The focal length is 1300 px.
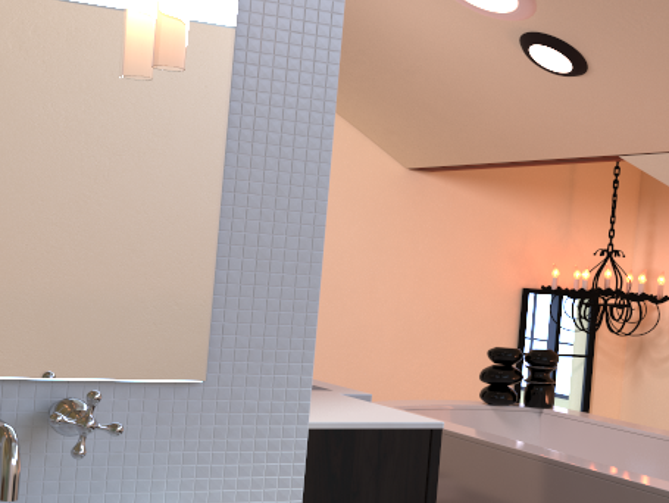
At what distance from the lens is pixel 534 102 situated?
4.52 meters

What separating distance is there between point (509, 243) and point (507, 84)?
1.74m

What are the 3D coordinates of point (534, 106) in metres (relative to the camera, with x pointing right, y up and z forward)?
(0.70, 0.51, 4.56)

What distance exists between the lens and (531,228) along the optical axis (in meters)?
6.20

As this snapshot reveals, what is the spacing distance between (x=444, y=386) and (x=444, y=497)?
230 cm

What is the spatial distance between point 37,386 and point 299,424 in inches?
14.9

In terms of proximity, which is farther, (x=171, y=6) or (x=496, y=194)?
(x=496, y=194)

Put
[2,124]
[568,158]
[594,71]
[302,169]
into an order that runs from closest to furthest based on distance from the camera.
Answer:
[2,124], [302,169], [594,71], [568,158]

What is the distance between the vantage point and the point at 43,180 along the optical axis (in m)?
1.67

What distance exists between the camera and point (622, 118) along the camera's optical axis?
168 inches

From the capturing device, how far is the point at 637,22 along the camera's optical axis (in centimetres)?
367

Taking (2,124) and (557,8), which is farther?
(557,8)

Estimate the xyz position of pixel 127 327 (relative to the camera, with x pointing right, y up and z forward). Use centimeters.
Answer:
(-27, -10, 172)

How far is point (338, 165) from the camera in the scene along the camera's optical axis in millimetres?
5738

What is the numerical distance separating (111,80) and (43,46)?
0.31 feet

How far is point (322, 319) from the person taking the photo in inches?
225

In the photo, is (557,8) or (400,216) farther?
(400,216)

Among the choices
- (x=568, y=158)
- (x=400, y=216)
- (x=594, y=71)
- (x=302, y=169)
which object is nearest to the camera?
(x=302, y=169)

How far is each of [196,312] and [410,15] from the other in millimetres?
2808

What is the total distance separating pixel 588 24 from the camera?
150 inches

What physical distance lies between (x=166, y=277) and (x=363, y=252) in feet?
13.4

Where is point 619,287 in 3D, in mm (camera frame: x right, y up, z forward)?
(1297, -164, 5864)

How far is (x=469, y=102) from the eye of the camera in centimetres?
483
